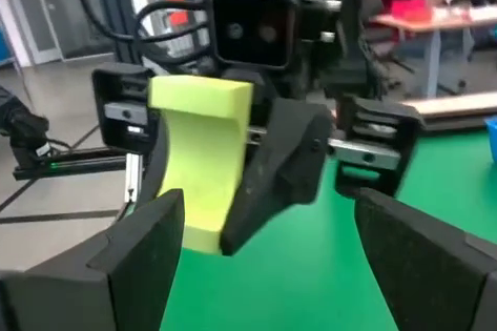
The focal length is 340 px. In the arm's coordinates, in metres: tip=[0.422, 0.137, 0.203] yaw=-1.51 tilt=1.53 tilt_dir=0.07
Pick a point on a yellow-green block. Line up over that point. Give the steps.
Yellow-green block: at (203, 104)
Where the gripper would land: below the picture
Gap right in the picture ≈ -0.015 m
Gap up in the picture ≈ 0.013 m
Picture right, in the arm's axes = (cos(yaw), sin(yaw)) = (cos(-1.51), sin(-1.51)) = (0.061, -0.998)
Picture up, in the arm's axes = (-sin(yaw), cos(yaw)) = (0.998, 0.061)
Move = gap right * picture right + gap up * picture up = -0.015 * (0.061, -0.998) + 0.013 * (0.998, 0.061) = (0.012, 0.016) m
Goal = tip + move = (0.422, 0.137) + (0.012, 0.016) = (0.434, 0.153) m
Distance to move = sqrt(0.012^2 + 0.016^2) = 0.02000 m
Lined up before the move (within 0.02 m)? 0.02000 >= 0.02, so no
